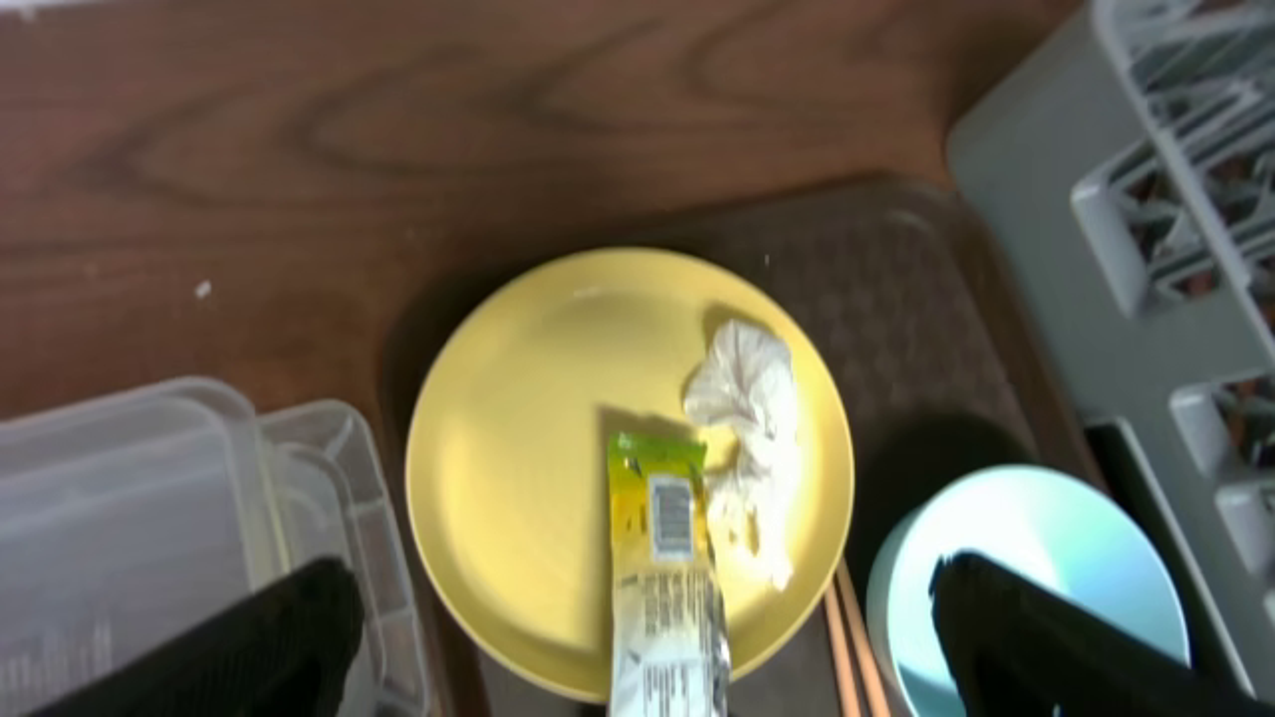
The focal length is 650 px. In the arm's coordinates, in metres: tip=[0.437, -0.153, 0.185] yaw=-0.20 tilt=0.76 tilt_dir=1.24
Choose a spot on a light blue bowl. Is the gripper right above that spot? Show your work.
Light blue bowl: at (1020, 514)
Going straight down, the gripper lands at: (586, 566)
Error right in the image ~ 0.181 m
Error up in the image ~ 0.021 m
Image right, in the arm's axes = (cos(yaw), sin(yaw)) = (cos(-0.20), sin(-0.20)) = (0.980, -0.199)
Image up, in the arm's axes = (-sin(yaw), cos(yaw)) = (0.199, 0.980)
Move = error right * image right + error up * image up = 0.181 * (0.980, -0.199) + 0.021 * (0.199, 0.980) = (0.182, -0.015) m
Target = tip + move = (0.437, -0.153) + (0.182, -0.015) = (0.619, -0.168) m
Distance to move = sqrt(0.182**2 + (-0.015)**2) = 0.183 m
Lined up (within 0.02 m)? 0.183 >= 0.02, so no
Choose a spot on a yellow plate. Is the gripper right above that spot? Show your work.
Yellow plate: at (564, 365)
Going straight down, the gripper lands at: (586, 566)
Error right in the image ~ -0.012 m
Error up in the image ~ 0.086 m
Image right, in the arm's axes = (cos(yaw), sin(yaw)) = (cos(-0.20), sin(-0.20)) = (0.980, -0.199)
Image up, in the arm's axes = (-sin(yaw), cos(yaw)) = (0.199, 0.980)
Move = error right * image right + error up * image up = -0.012 * (0.980, -0.199) + 0.086 * (0.199, 0.980) = (0.005, 0.087) m
Target = tip + move = (0.437, -0.153) + (0.005, 0.087) = (0.442, -0.066) m
Distance to move = sqrt(0.005**2 + 0.087**2) = 0.087 m
Lined up (within 0.02 m)? 0.087 >= 0.02, so no
